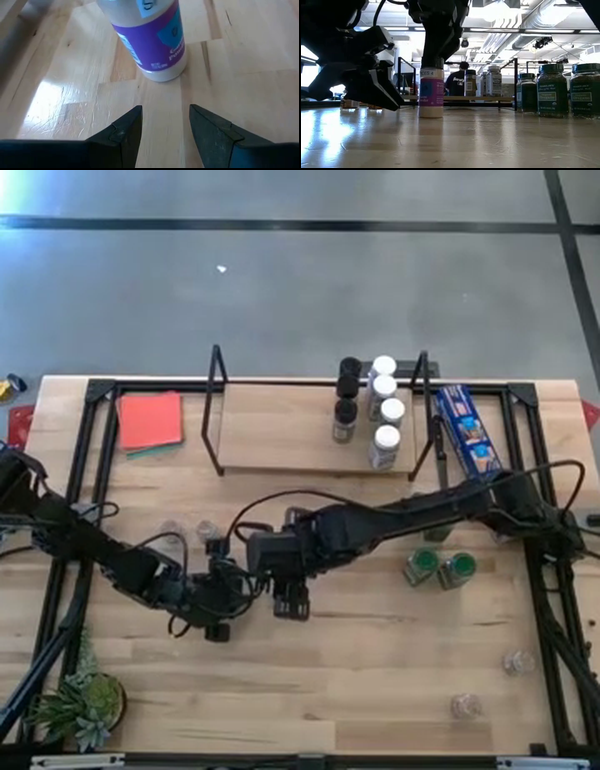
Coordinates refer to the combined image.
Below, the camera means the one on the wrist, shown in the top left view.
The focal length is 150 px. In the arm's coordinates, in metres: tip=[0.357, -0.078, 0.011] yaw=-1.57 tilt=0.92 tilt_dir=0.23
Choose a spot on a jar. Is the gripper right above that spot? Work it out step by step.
Jar: pixel (149, 37)
Spot straight below the gripper: (169, 119)
Offset right in the image ≈ 0.000 m
Offset up in the image ≈ 0.036 m
Image right, in the arm's axes = (cos(yaw), sin(yaw)) = (cos(-1.57), sin(-1.57)) = (0.001, -1.000)
Image up, in the arm's axes = (-sin(yaw), cos(yaw)) = (1.000, 0.001)
Move = offset right · image right + offset up · image up = 0.000 · (0.001, -1.000) + 0.036 · (1.000, 0.001) = (0.036, 0.000) m
Target = tip + move = (0.357, -0.078) + (0.036, 0.000) = (0.393, -0.078) m
Length of the move = √(0.036² + 0.000²) = 0.036 m
Lined up (within 0.02 m)? 0.036 ≥ 0.02, so no
